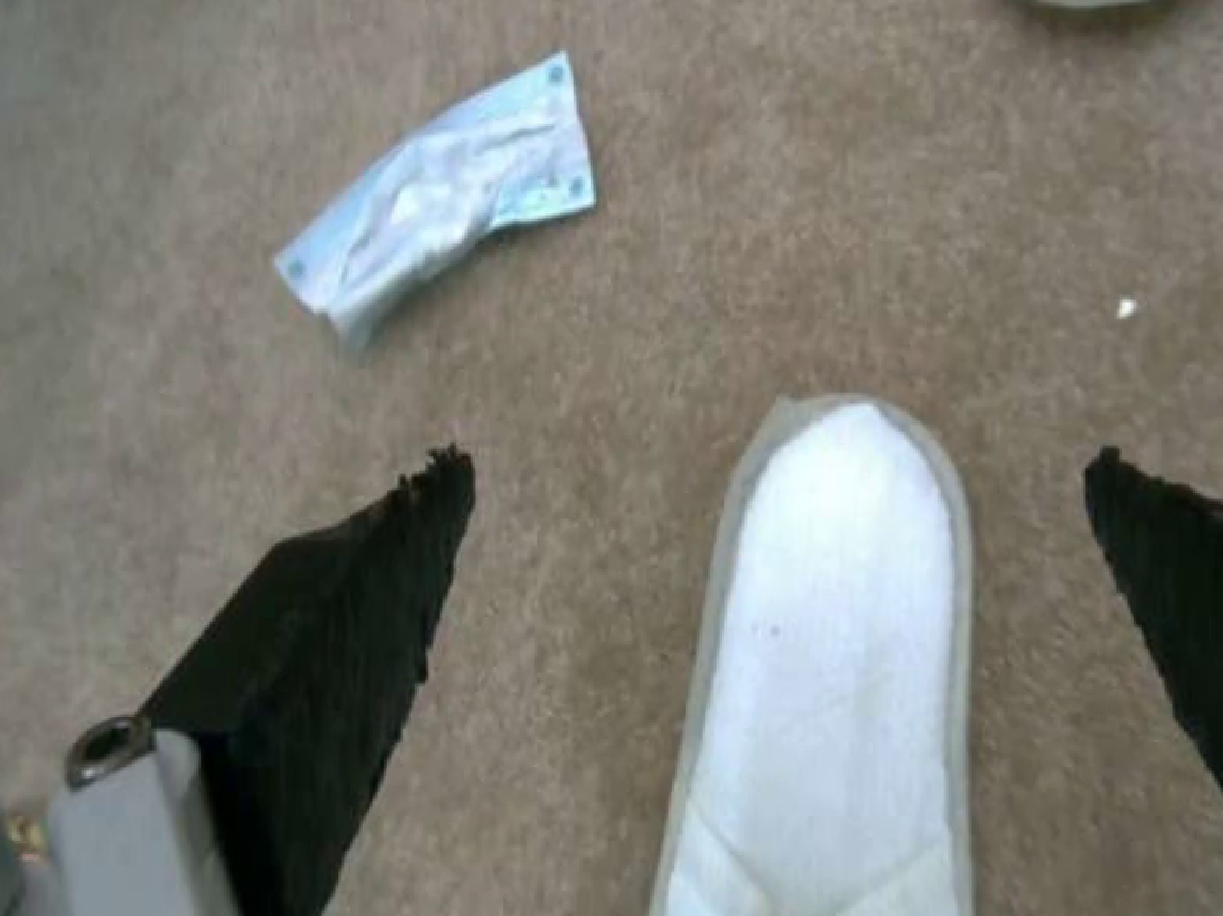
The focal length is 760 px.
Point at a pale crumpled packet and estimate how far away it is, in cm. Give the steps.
Position in the image: (436, 204)
Endpoints: (290, 291), (581, 123)
Size in pixels = sqrt((581 - 290)^2 + (291 - 123)^2) = 336 px
Actual size ≈ 16.1 cm
Distance = focal length * actual size / size in pixels = 760 * 16.1 / 336 = 36.4 cm
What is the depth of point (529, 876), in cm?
26.5
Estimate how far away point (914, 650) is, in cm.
23.5
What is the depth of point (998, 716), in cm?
24.5
